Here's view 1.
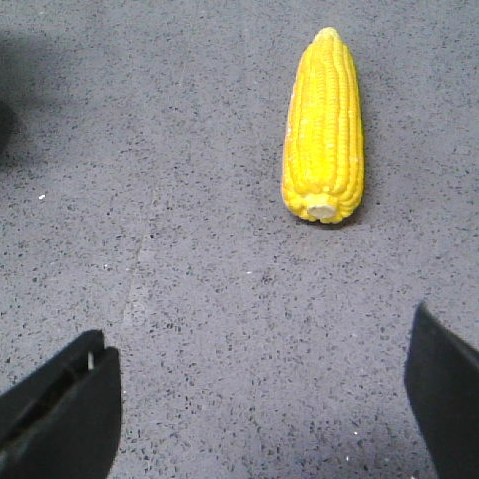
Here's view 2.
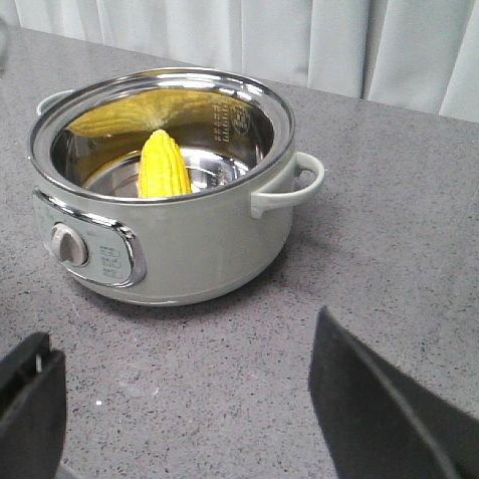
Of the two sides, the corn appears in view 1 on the right.
